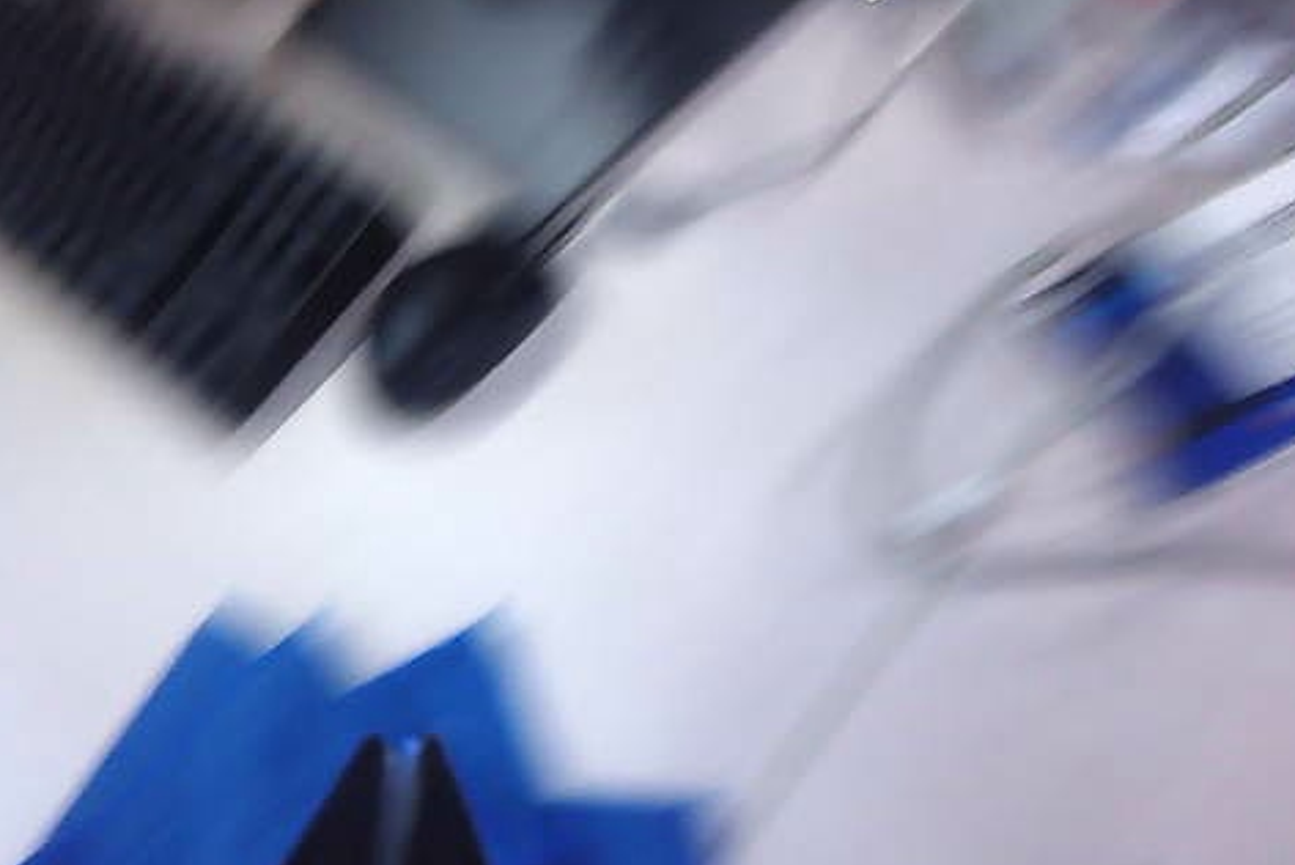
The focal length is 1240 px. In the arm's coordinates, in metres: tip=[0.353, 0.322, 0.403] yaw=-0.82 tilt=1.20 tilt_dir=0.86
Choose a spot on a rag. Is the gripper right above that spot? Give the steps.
Rag: at (198, 797)
Spot straight below the gripper: below the image
Error right in the image ≈ -0.220 m
Error up in the image ≈ 0.094 m
Image right, in the arm's axes = (cos(yaw), sin(yaw)) = (cos(-0.82), sin(-0.82)) = (0.682, -0.731)
Image up, in the arm's axes = (-sin(yaw), cos(yaw)) = (0.731, 0.682)
Move = error right × image right + error up × image up = -0.220 × (0.682, -0.731) + 0.094 × (0.731, 0.682) = (-0.081, 0.225) m
Goal = tip + move = (0.353, 0.322) + (-0.081, 0.225) = (0.272, 0.547) m
Distance to move = √((-0.081)² + 0.225²) = 0.239 m
Lined up (within 0.02 m)? 0.239 ≥ 0.02, so no
